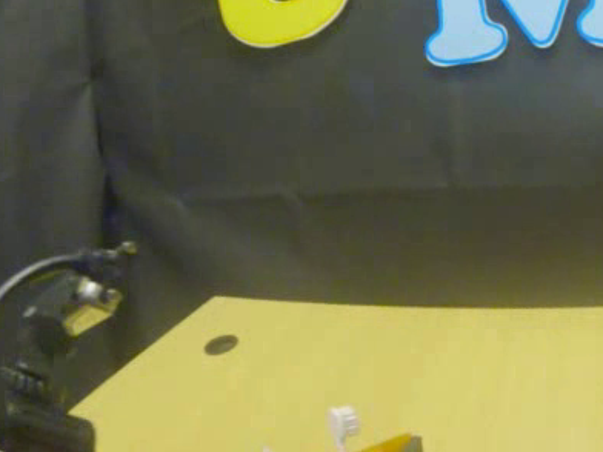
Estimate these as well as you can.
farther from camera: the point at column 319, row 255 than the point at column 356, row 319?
Yes.
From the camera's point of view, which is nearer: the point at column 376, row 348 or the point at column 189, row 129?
The point at column 376, row 348.
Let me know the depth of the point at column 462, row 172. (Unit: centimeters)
About 64.3 cm.
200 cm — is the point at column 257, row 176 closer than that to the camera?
Yes.
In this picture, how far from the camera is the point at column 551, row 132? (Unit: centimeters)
About 53.7 cm.
